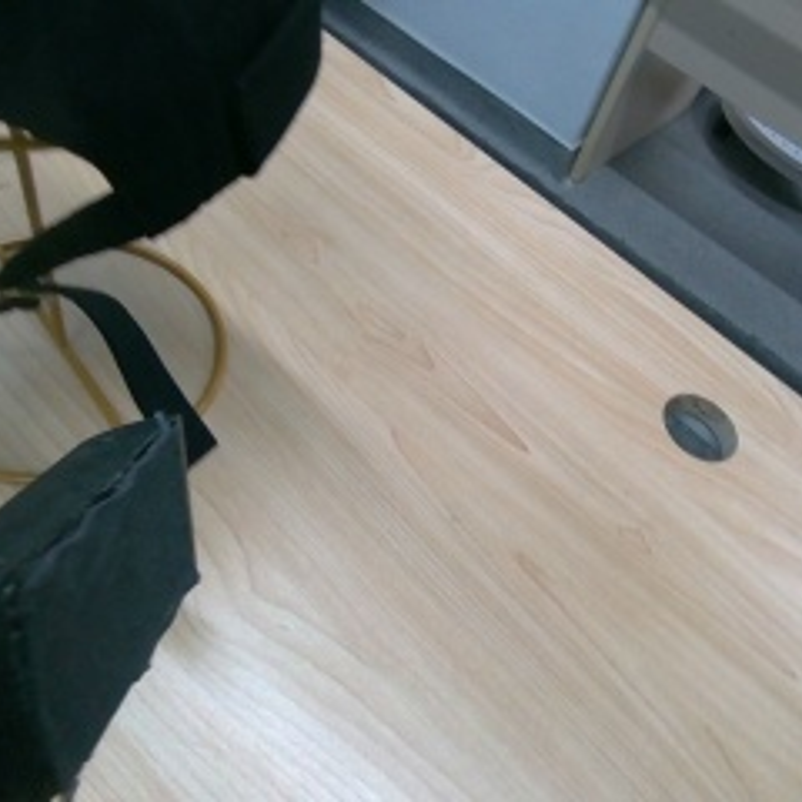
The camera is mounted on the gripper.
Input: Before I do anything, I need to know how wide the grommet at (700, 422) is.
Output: 50 millimetres.
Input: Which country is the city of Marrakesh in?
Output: Morocco
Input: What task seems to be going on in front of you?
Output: Possibly handling a black fabric item
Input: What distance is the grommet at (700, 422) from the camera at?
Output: 449 millimetres.
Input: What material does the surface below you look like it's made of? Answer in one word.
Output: Wood
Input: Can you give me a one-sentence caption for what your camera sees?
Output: A black fabric item and a gold-coloured wire frame sit on a pale wood-grain surface.
